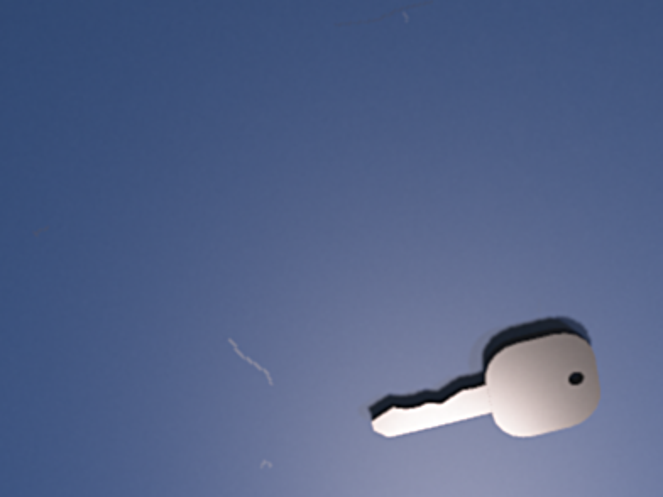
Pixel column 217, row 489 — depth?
About 24.8 centimeters.
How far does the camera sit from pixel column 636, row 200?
About 22.3 centimeters.
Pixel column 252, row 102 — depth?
About 20.9 centimeters.
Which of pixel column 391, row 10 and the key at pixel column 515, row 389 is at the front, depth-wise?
Pixel column 391, row 10.
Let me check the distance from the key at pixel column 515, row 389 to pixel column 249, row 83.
About 9.8 centimeters.
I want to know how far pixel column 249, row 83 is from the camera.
About 20.8 centimeters.
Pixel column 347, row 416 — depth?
About 24.2 centimeters.
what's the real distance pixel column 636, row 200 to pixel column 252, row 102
About 9.0 centimeters.
